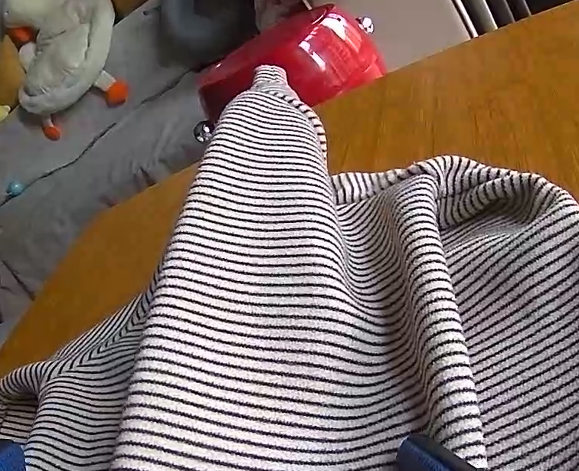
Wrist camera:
Which would the camera see as farther away: the point at <108, 279> or the point at <107, 23>?
Answer: the point at <107, 23>
the depth at the point at <176, 96>? (Unit: metres) Round it.
Answer: 1.4 metres
Does the point at <22, 138> lie beyond 3 metres of the camera? Answer yes or no.
Answer: no
Estimate the distance between the camera and the point at <21, 122>. (Unit: metres) Round it.
Answer: 1.9 metres
What's the range from the camera to the point at <14, 221>? (Unit: metres) Round it.
Answer: 1.6 metres
Find the distance between the point at <21, 122> and the point at <93, 50>. (Unit: metres) Round it.
Answer: 0.5 metres
